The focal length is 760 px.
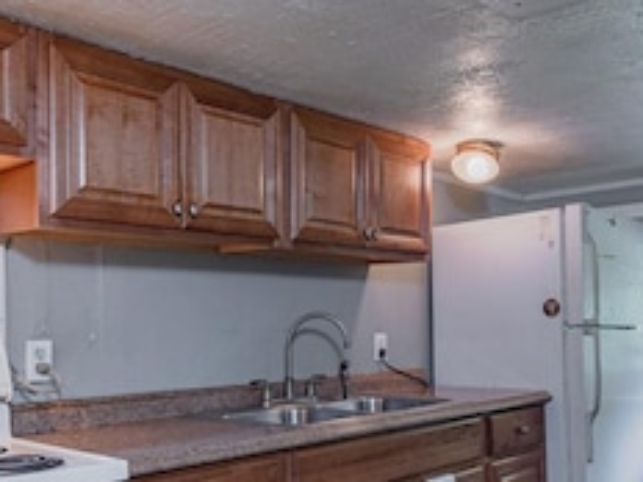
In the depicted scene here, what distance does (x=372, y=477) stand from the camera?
2193 mm

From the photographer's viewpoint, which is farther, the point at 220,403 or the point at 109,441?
the point at 220,403

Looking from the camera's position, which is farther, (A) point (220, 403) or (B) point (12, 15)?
(A) point (220, 403)

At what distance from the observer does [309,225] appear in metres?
2.53

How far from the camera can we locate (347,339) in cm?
307

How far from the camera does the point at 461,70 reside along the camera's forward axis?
7.38 feet

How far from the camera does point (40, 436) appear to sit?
207cm

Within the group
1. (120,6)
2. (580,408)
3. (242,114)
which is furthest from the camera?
(580,408)

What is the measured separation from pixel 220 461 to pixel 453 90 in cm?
134

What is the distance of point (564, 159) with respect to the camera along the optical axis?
3.32 metres

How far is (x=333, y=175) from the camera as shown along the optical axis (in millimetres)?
2665

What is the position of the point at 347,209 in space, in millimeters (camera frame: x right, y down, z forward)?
(100, -101, 2697)

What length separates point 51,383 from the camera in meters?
2.15

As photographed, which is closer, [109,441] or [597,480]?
[109,441]

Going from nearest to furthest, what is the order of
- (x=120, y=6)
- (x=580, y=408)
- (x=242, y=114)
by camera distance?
1. (x=120, y=6)
2. (x=242, y=114)
3. (x=580, y=408)

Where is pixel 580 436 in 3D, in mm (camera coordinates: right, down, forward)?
(997, 753, 2799)

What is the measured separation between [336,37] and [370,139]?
81 cm

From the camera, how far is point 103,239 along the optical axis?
6.82 feet

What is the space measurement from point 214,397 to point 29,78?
1.16 meters

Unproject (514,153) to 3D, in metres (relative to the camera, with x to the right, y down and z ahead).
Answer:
(0.83, -0.36, 3.25)

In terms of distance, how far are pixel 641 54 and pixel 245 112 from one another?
115 cm

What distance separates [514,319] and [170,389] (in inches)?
55.5

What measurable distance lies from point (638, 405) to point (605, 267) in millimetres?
667
